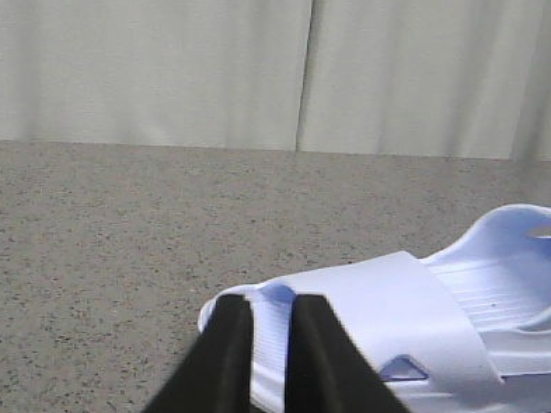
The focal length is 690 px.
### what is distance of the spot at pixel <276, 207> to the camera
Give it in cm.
It's roughly 55.8 centimeters from the lens.

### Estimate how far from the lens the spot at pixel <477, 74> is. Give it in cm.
Maybe 72.5 centimeters.

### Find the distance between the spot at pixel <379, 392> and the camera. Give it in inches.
I'd say 3.4 inches.

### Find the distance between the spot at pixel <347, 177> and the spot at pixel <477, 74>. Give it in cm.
Looks like 20.0 centimeters.

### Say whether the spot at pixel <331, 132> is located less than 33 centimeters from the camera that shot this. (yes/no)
no

